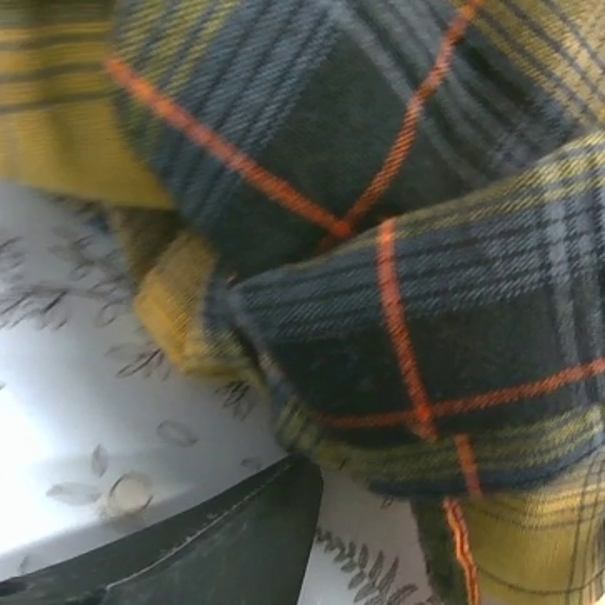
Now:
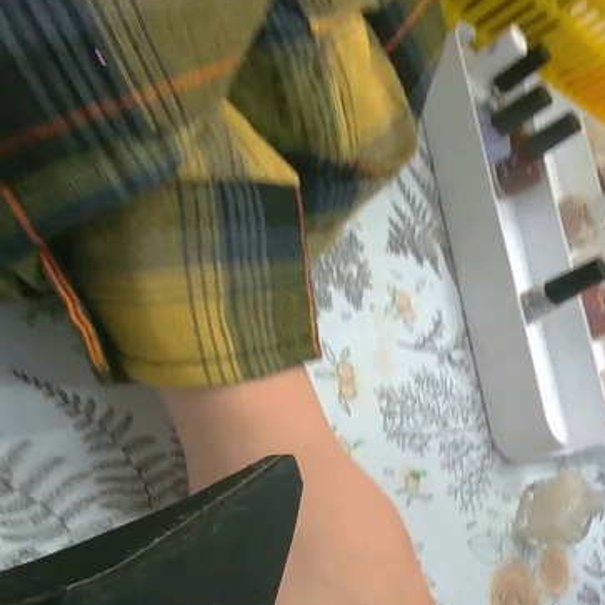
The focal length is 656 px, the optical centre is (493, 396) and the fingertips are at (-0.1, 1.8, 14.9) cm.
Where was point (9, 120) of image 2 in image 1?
[518, 366]
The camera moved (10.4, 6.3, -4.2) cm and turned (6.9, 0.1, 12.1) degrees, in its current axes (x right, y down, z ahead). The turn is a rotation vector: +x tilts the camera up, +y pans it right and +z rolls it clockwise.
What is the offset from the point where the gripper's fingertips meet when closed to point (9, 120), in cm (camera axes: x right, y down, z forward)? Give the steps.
Match in image 1: (518, 366)
Lens distortion: small
Corrected for the turn = (518, 366) rotated by (-6.9, -0.1, -12.1) degrees = (518, 440)
Parallax in x = 518 - 9 = 509 px
Pixels from centre = 518 - 493 = 25 px
Depth = (focal length · move right - pixels from centre · move ahead) / parallax = (656 · 10.4 - 25 · (-4.2)) / 509 = (6822.4 - (-105)) / 509 = 6927.4 / 509 = 13.6 cm
Right of the camera ≈ -10.2 cm
Down from the camera ≈ -5.8 cm
Offset = (right, down, depth) - fingertips = (-10.2, -5.8, 13.6) - (-0.1, 1.8, 14.9) = (-10.1, -7.6, -1.3) cm
Between the fingers? no
